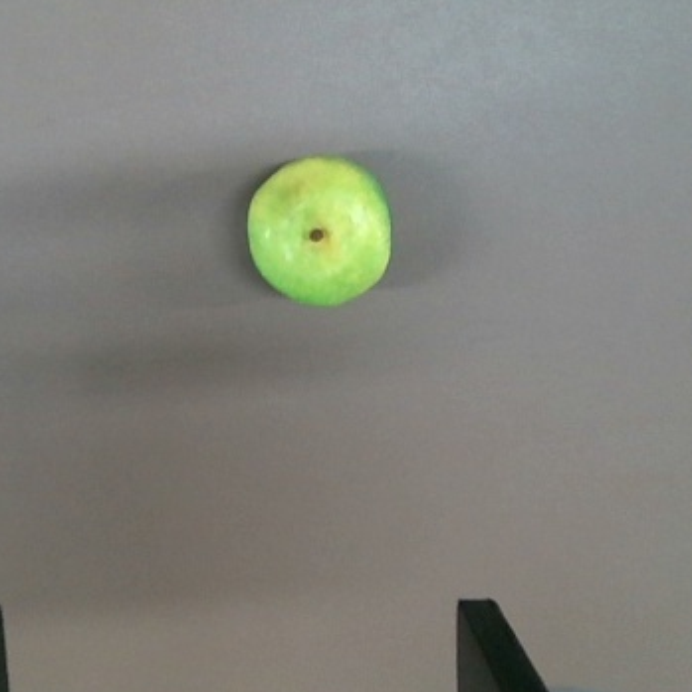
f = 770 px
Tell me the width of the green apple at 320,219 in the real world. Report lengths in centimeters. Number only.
7.2
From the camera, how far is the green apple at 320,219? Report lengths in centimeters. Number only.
39.0
